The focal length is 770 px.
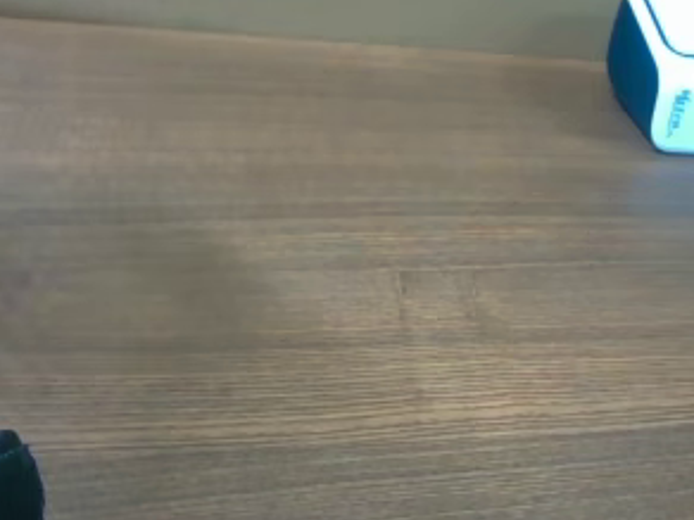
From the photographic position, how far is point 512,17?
0.595 metres

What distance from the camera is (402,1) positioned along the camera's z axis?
584mm

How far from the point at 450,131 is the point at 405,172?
0.208 ft

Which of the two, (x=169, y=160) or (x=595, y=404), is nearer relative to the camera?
(x=595, y=404)

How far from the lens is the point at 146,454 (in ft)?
0.966

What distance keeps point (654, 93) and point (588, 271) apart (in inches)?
6.53

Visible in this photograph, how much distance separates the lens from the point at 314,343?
342 millimetres

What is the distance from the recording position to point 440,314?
0.361 m

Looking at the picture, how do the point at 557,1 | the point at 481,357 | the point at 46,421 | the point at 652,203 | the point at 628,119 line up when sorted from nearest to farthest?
the point at 46,421 → the point at 481,357 → the point at 652,203 → the point at 628,119 → the point at 557,1

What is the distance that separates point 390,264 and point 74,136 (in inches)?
7.97

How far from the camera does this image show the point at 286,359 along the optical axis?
1.095ft

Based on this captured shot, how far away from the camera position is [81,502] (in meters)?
0.279

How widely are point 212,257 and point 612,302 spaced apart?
19.6 cm

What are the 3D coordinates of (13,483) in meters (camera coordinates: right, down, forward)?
(-0.037, 0.025, 0.096)

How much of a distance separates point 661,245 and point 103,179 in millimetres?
305

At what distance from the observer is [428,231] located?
1.348ft

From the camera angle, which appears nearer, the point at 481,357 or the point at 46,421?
the point at 46,421

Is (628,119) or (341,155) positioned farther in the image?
(628,119)

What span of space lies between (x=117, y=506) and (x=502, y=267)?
20.6 cm

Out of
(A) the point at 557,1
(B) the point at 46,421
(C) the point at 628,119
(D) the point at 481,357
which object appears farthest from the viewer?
(A) the point at 557,1

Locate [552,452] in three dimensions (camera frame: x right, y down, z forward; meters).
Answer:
(0.081, 0.076, 0.300)

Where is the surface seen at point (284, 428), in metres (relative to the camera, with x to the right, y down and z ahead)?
(-0.022, 0.063, 0.306)

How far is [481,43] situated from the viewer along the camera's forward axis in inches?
23.92
